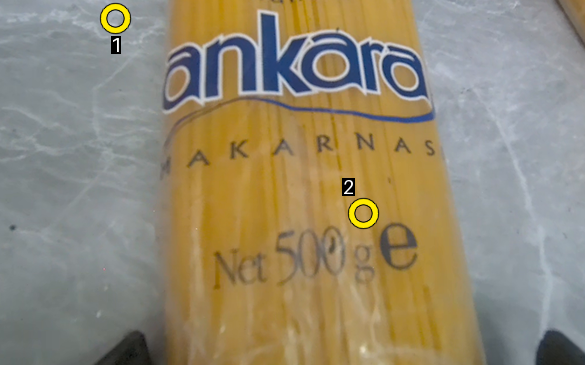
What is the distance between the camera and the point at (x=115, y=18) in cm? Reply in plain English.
About 14.0 centimeters.

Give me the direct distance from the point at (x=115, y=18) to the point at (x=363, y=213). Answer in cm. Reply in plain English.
Around 11.0 centimeters, point to point.

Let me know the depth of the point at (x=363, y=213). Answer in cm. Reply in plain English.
Roughly 8.7 centimeters.

